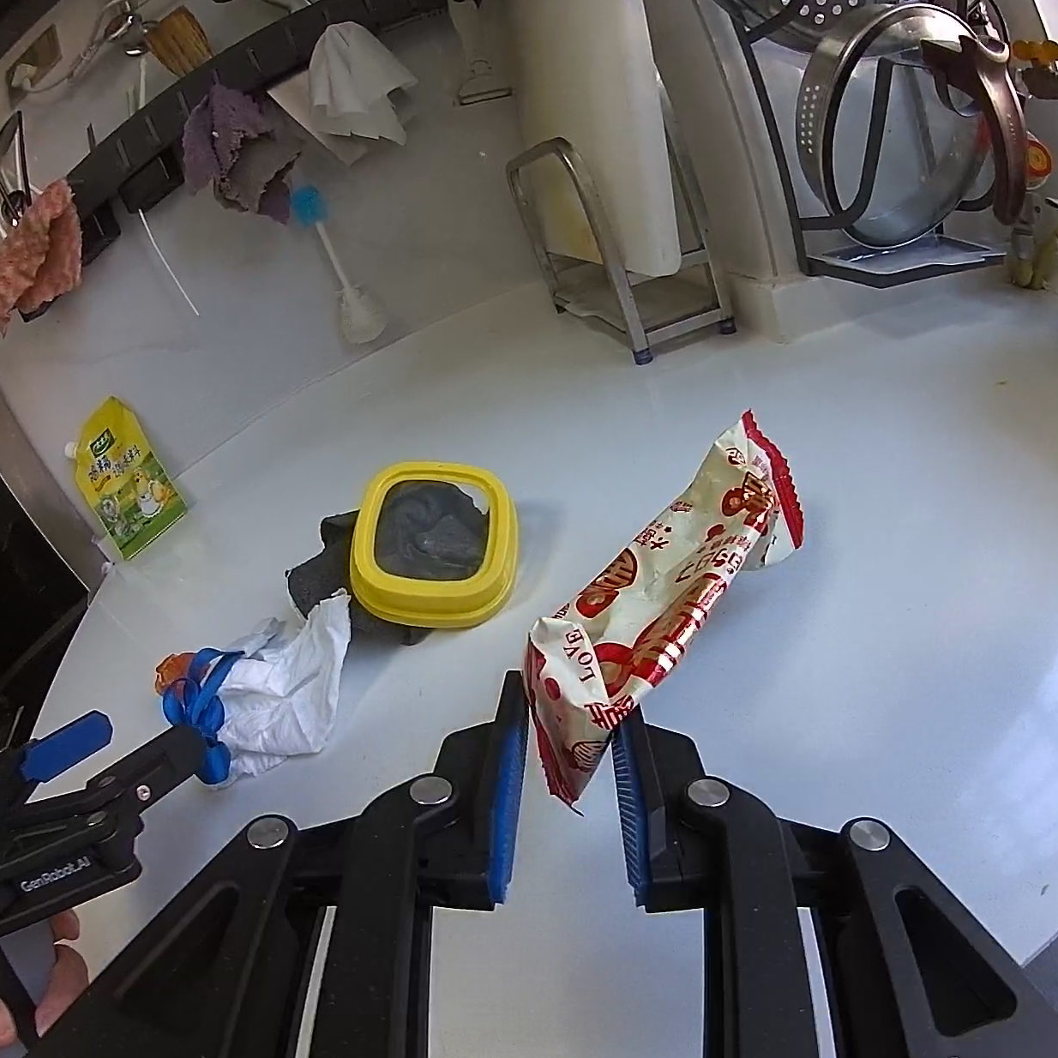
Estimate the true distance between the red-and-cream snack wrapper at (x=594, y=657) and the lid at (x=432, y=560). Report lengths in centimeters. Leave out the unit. 11.1
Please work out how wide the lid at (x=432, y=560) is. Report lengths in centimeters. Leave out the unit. 6.6
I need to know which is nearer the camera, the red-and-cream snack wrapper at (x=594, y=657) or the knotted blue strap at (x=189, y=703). red-and-cream snack wrapper
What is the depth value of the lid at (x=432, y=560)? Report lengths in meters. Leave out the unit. 0.204
